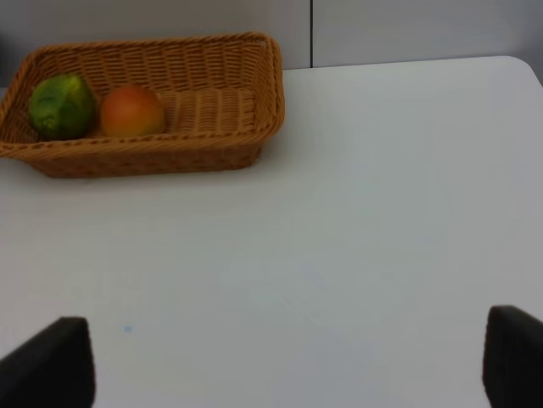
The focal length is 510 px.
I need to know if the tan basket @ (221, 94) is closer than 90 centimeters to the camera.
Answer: yes
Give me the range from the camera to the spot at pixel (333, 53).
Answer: 65.1 centimeters
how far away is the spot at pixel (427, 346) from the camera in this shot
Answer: 39.5 centimeters
